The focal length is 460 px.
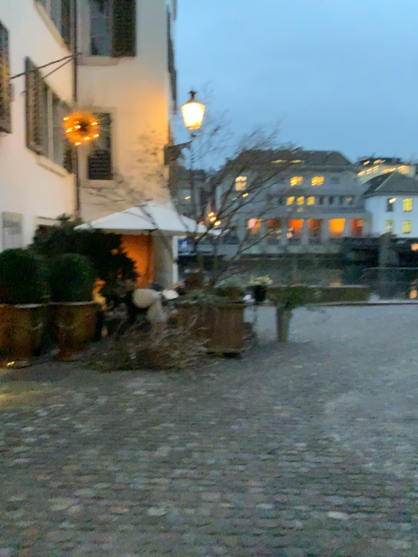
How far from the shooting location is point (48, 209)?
2.82 meters

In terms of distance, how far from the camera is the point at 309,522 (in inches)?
91.6

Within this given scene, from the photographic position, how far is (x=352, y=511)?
2.46m

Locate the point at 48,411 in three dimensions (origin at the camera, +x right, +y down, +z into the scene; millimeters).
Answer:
(-1337, 1159, 3857)

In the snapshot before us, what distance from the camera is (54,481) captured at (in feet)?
8.68

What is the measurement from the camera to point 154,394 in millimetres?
4508

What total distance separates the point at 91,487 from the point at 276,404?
2.12 m

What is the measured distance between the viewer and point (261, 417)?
3914 mm

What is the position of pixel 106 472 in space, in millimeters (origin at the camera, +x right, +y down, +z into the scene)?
(-614, 1210, 2799)

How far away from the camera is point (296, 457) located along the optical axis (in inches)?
123

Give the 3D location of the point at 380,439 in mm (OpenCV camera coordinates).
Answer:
(1302, 1259, 3480)

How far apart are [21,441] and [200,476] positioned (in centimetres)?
130

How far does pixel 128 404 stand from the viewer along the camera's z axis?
13.6ft

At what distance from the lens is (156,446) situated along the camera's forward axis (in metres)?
3.23
